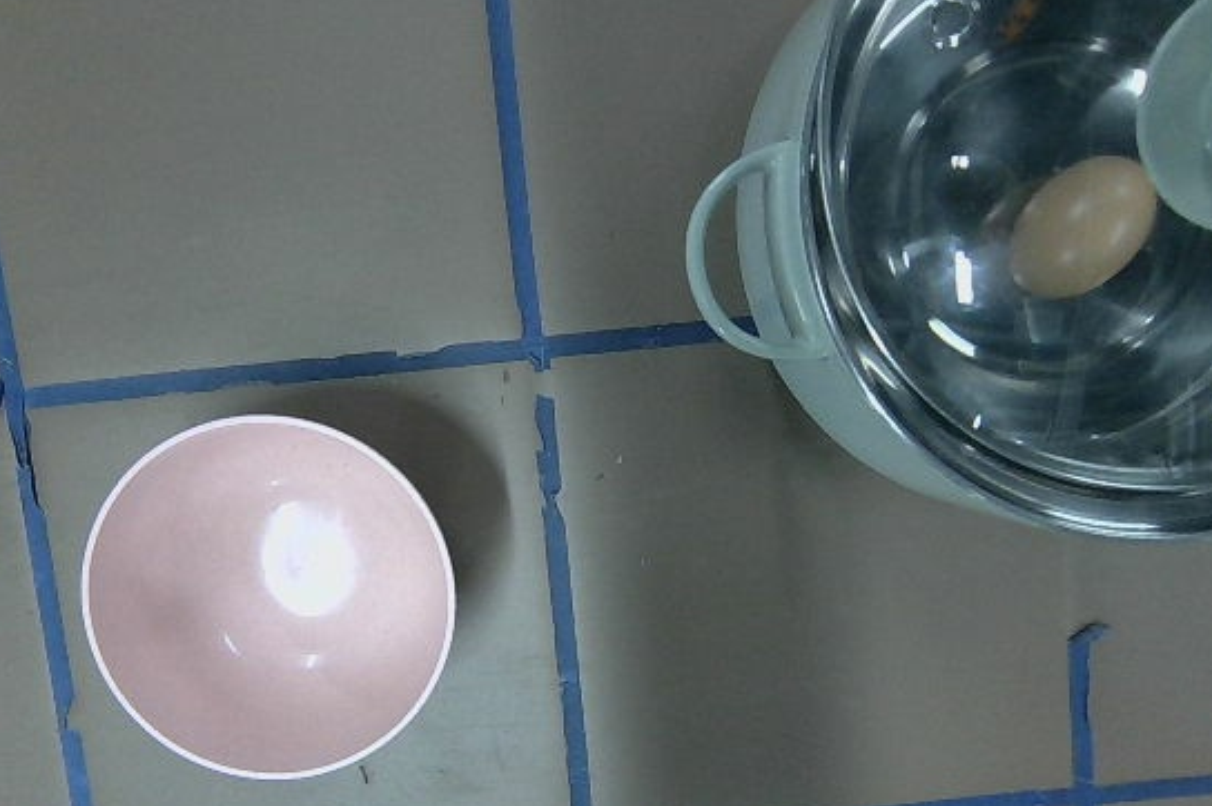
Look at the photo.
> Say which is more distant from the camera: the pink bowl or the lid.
The pink bowl
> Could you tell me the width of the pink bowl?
Approx. 5.8 inches
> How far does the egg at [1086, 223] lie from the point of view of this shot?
Approx. 15.0 inches
